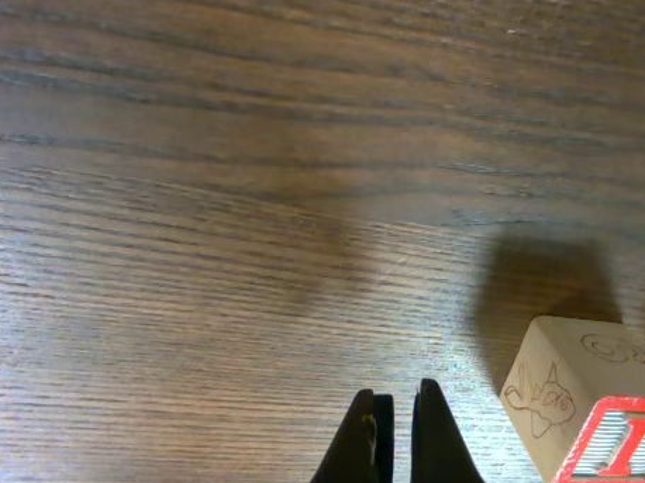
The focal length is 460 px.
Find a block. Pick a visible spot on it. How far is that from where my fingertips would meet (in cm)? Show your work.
Where the fingertips would meet: pixel (380, 413), depth: about 9.5 cm
Block: pixel (604, 411), depth: about 9.6 cm
Forward = object depth - fingertip depth = 9.6 - 9.5 = 0.1 cm
Right of the fingertips: about 4.7 cm
Down from the fingertips: about 0.0 cm
Distance = sqrt(forward^2 + right^2 + down^2) = sqrt(0.1^2 + 4.7^2 + 0.0^2) = 4.7 cm
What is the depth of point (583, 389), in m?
0.098
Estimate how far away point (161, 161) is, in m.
0.089
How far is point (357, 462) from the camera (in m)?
0.068
